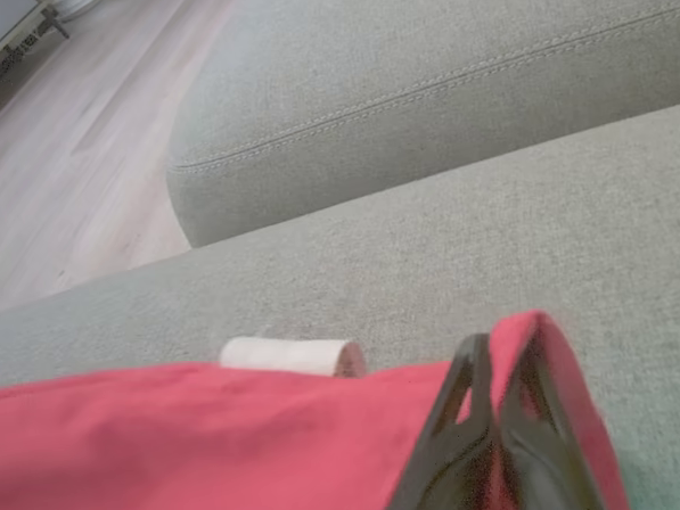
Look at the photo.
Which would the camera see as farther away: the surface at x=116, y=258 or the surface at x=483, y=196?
surface at x=116, y=258
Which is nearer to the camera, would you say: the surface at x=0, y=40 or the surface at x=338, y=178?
surface at x=338, y=178
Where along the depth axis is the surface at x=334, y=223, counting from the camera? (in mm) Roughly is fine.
297
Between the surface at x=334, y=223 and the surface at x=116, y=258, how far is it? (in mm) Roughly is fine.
1054
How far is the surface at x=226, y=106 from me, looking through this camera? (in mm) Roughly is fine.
522
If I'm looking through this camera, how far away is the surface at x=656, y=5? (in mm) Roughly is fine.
345
